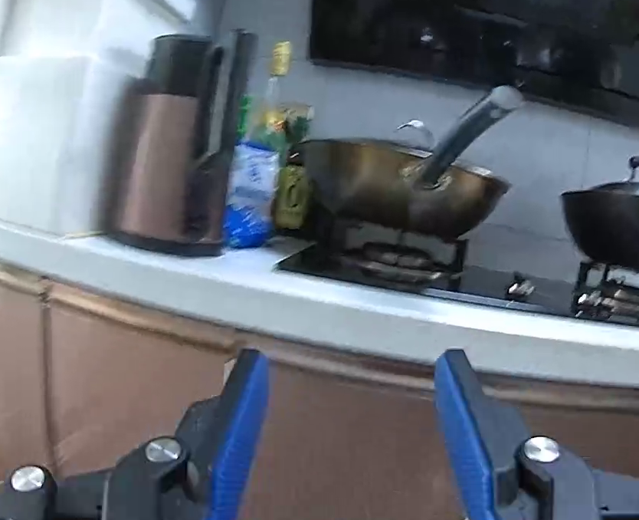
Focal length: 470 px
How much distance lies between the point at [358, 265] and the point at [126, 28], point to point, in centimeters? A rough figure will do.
46cm
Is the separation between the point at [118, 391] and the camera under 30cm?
no
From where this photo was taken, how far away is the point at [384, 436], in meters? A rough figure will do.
0.46m
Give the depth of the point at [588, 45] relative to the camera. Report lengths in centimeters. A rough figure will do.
77cm
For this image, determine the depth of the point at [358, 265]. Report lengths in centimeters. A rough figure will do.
67cm
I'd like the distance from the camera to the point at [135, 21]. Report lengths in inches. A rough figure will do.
21in
